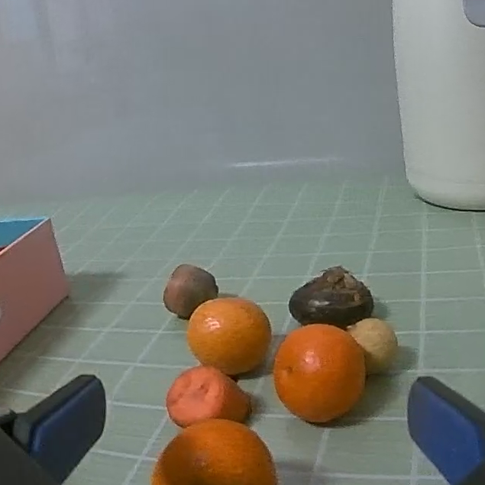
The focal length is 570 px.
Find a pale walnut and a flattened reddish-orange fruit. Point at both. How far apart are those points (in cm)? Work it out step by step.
Pale walnut: pixel (374, 344), depth ~ 23.9 cm
Flattened reddish-orange fruit: pixel (205, 396), depth ~ 22.5 cm
Gap across the image ~ 7.4 cm
Depth gap = 23.9 - 22.5 = 1.4 cm
Total distance = sqrt(gap across the image**2 + depth gap**2) = sqrt(7.4**2 + 1.4**2) = 7.5 cm
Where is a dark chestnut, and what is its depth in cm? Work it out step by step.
Location: (334, 306)
Edge pixels: (295, 320), (364, 284)
Span in pixels = sqrt((364 - 295)**2 + (320 - 284)**2) = 78 px
Real span ~ 4.0 cm
Distance = focal length * real span / span in pixels = 570 * 4.0 / 78 = 29.2 cm
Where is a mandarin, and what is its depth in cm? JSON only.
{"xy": [214, 480], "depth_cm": 15.9}
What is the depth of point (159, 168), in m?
0.624
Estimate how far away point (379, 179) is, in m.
0.526
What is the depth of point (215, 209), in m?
0.521
